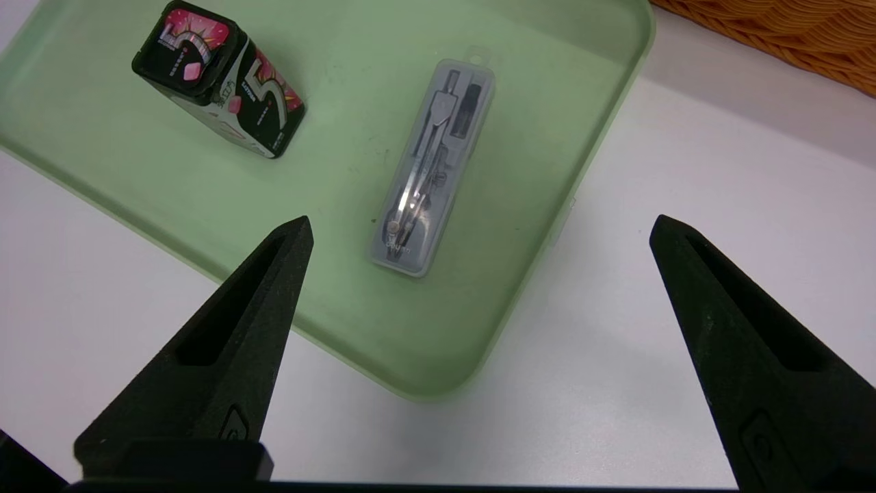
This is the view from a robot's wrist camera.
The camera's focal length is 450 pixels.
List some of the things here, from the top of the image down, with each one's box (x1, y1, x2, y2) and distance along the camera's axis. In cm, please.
1. green tray: [0, 0, 654, 399], 29.9 cm
2. black gum container: [132, 0, 305, 158], 19.9 cm
3. clear plastic compass case: [371, 60, 495, 277], 25.2 cm

